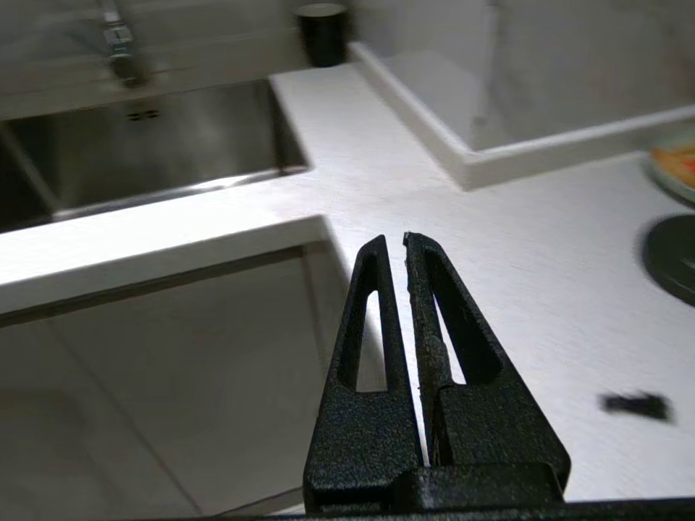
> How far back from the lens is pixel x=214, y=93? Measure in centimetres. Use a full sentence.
Pixel x=214, y=93 lies at roughly 91.5 centimetres from the camera.
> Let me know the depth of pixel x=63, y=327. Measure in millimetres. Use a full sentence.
Looking through the camera, pixel x=63, y=327 is about 592 millimetres away.
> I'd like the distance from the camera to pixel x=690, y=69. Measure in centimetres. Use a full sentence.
In this image, the depth of pixel x=690, y=69 is roughly 55.8 centimetres.
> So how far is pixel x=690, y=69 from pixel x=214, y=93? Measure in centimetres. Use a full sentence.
The vector from pixel x=690, y=69 to pixel x=214, y=93 has a length of 77.9 centimetres.
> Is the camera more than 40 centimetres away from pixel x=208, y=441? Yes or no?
yes
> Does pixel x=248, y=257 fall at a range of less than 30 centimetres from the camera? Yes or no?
no
